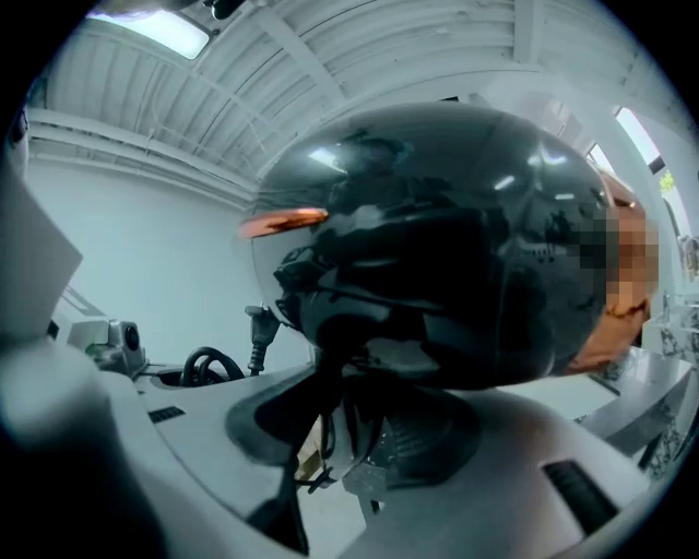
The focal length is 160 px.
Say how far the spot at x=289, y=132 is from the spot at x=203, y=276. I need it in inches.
Around 62.5 in.
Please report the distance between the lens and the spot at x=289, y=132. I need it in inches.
Around 46.4 in.
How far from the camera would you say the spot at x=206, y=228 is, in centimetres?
Around 130.5 cm.
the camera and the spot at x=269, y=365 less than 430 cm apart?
Yes.
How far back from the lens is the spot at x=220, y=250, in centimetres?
Around 142.8 cm.
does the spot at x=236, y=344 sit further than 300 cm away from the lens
No.
